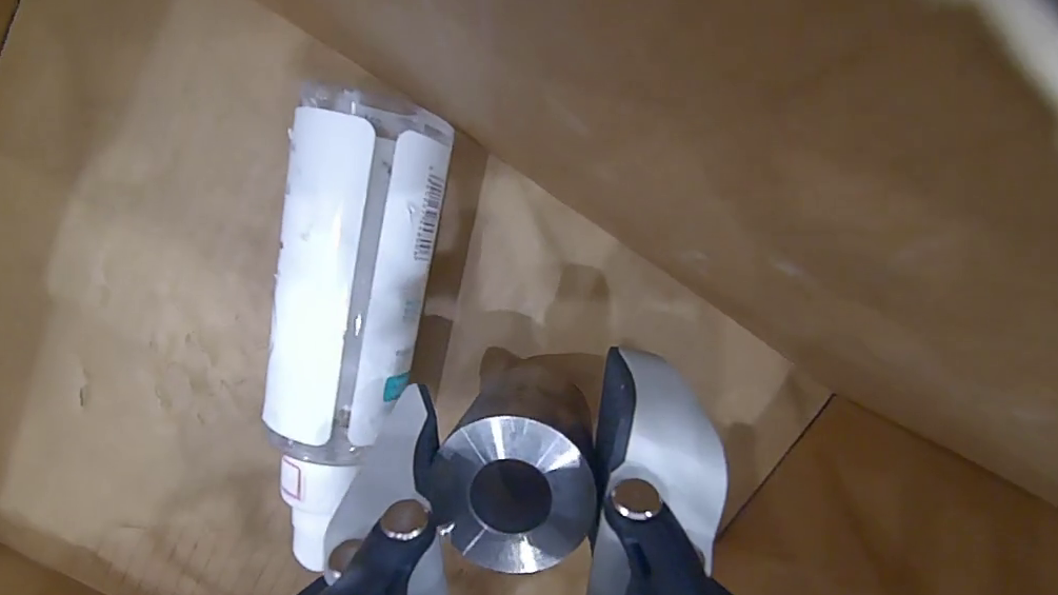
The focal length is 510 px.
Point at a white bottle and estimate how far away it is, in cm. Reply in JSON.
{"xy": [366, 156], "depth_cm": 11.1}
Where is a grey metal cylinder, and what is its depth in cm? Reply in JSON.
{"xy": [516, 488], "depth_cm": 10.8}
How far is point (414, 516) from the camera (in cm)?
8.4
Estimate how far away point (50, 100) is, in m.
0.141
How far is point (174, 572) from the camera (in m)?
0.186
